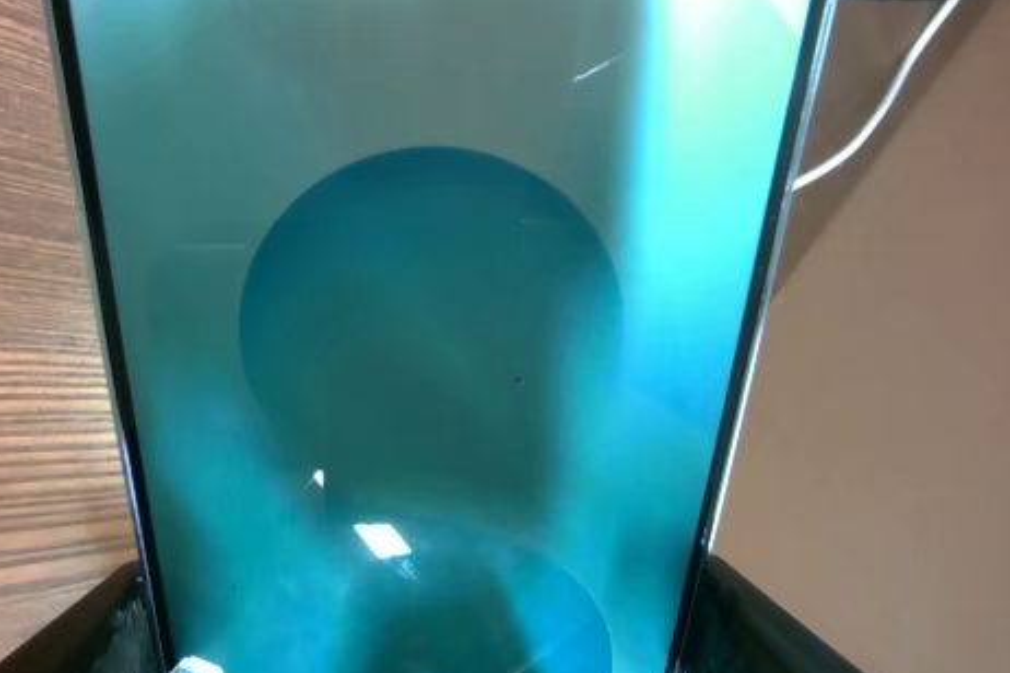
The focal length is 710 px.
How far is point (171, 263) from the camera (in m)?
0.070
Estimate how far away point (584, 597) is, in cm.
8.8
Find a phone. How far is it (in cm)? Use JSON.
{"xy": [436, 158], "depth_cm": 6.9}
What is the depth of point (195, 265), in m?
0.070
